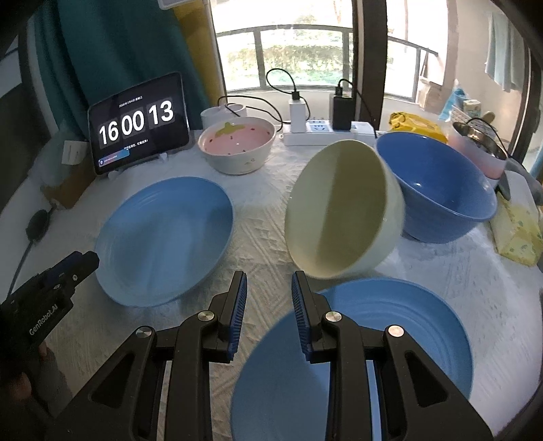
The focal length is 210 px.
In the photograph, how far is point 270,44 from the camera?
4.371ft

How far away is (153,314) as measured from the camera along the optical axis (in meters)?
0.18

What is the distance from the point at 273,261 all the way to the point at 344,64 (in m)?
2.02

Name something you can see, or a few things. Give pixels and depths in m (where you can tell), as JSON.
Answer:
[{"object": "yellow tissue pack", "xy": [519, 231]}, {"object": "cream bowl", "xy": [343, 210], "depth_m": 0.212}, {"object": "power strip", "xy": [322, 130], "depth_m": 0.359}, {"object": "steel-lined pink bowl", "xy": [475, 149]}, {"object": "pink strawberry-pattern bowl", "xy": [237, 144], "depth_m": 0.351}, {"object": "large blue bowl", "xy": [441, 189], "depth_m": 0.221}]

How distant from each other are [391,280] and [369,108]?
0.48m

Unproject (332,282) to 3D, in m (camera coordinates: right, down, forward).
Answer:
(0.061, 0.059, 0.188)

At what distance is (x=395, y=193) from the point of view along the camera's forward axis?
0.397ft

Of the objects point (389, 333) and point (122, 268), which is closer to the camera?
point (389, 333)

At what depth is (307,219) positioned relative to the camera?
0.22 metres

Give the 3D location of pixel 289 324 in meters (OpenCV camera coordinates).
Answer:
(0.015, 0.072, 0.133)

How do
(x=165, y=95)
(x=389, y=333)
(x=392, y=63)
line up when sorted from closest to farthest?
(x=389, y=333), (x=165, y=95), (x=392, y=63)

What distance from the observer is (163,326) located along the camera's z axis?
0.17 meters

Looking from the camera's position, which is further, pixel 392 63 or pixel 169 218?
pixel 392 63

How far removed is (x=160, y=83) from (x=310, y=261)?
0.45 meters

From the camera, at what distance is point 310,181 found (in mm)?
215

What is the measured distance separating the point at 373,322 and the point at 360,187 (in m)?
0.12

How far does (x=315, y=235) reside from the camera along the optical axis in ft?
0.72

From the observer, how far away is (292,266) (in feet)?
0.68
